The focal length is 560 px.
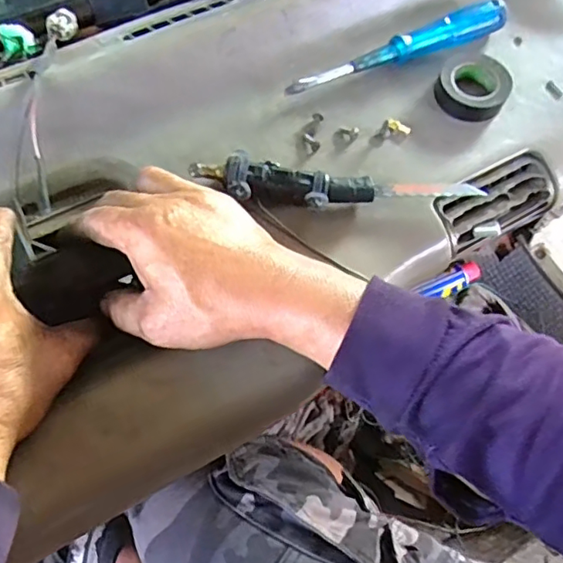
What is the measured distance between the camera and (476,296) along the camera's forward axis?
970 mm

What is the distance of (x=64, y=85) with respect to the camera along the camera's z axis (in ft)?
1.294

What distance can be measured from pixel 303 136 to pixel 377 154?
0.056m

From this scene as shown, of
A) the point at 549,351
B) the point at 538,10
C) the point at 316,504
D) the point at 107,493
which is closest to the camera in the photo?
the point at 549,351

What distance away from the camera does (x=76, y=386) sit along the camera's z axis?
1.101 ft

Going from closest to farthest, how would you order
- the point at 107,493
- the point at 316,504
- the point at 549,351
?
the point at 549,351 < the point at 107,493 < the point at 316,504

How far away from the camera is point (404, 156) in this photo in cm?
41.2

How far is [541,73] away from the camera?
1.465 ft

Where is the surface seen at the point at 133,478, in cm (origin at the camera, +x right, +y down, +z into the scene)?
(-8.9, 11.8, 33.2)

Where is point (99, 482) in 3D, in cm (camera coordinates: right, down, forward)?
(-10.6, 11.7, 32.2)

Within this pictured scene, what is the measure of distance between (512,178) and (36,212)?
1.147 feet

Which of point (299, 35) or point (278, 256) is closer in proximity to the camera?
point (278, 256)

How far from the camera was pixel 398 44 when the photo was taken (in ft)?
1.408

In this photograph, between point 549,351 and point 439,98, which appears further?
point 439,98

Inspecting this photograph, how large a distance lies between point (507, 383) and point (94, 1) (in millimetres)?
441

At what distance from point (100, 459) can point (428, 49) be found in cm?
37.6

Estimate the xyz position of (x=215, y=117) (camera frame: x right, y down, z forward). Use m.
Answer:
(-0.049, -0.122, 0.418)

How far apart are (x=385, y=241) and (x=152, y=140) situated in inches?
7.17

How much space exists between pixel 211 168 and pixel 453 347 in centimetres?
19.9

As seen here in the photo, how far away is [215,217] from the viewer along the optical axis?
0.328 metres

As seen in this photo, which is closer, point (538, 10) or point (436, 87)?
point (436, 87)

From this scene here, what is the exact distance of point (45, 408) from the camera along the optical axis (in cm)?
31.4

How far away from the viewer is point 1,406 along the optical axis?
0.943ft
